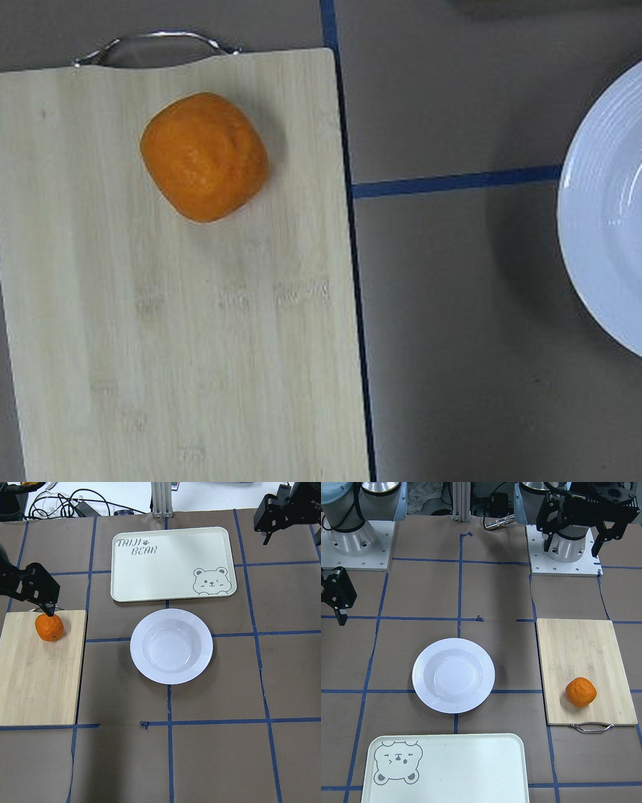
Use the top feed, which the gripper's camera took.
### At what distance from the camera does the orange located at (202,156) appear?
~0.428m

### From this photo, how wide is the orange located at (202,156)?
~0.070m

